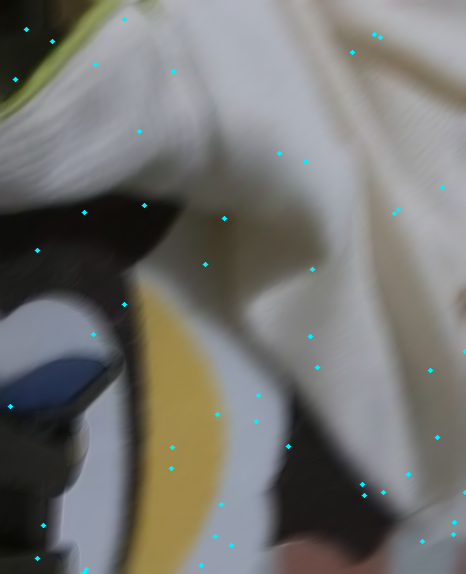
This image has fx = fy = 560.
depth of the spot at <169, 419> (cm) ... 16.6
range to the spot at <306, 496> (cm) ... 20.0
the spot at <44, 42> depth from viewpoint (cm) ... 8.1
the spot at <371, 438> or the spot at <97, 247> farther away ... spot at <371, 438>
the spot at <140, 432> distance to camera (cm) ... 16.1
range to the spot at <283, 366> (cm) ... 18.2
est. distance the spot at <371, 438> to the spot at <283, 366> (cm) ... 5.0
